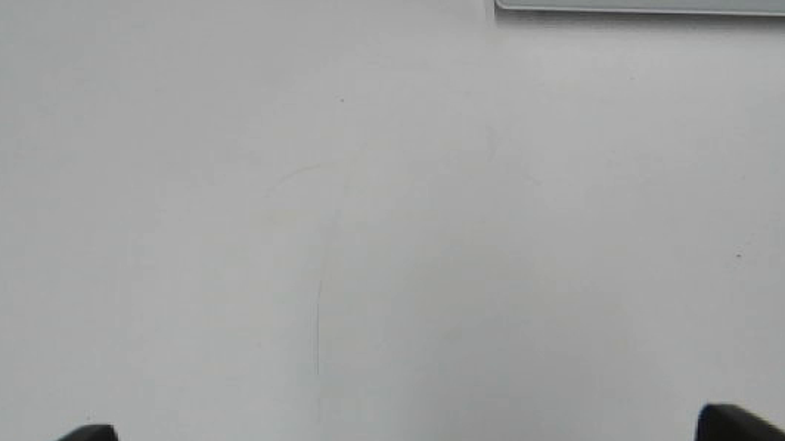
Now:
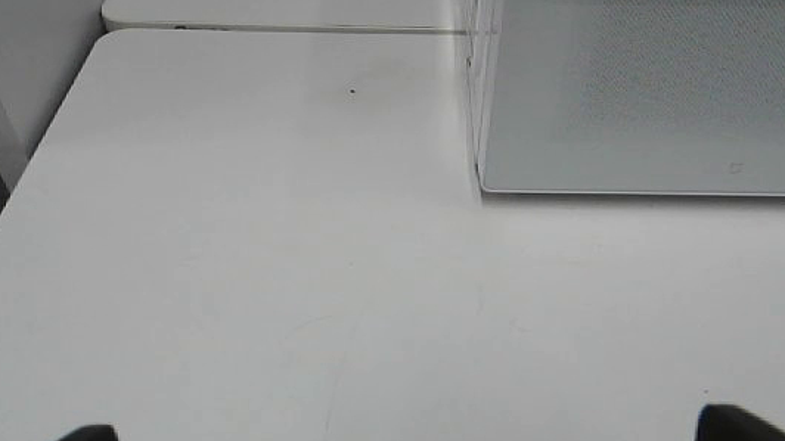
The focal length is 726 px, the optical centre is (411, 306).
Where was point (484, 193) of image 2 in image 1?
[500, 10]
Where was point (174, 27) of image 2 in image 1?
out of view
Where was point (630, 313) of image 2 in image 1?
[660, 158]
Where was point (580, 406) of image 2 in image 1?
[597, 270]
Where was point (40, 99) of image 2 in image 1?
out of view
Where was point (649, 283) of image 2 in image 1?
[685, 122]
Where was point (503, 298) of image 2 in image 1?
[515, 140]
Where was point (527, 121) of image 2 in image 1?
out of view
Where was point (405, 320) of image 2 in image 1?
[400, 167]
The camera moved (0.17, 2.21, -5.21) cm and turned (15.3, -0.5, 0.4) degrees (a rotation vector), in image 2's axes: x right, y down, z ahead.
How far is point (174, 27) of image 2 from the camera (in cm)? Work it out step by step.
Match in image 1: out of view, so can't triangulate
Depth ≈ 70.3 cm
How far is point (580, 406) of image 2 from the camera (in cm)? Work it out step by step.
Match in image 1: (597, 270)
Lens distortion: small
Corrected for the turn = (597, 270) rotated by (-15.3, 0.5, -0.4) degrees = (609, 465)
Parallax in y = 465 - 406 = 59 px
Pixels from centre = 465 - 306 = 159 px
Depth = (focal length × move down - pixels from centre × move ahead) / parallax = (726 × 2.21 - 159 × (-5.21)) / 59 = (1604.46 - (-828.39)) / 59 = 2432.85 / 59 = 41.2 cm
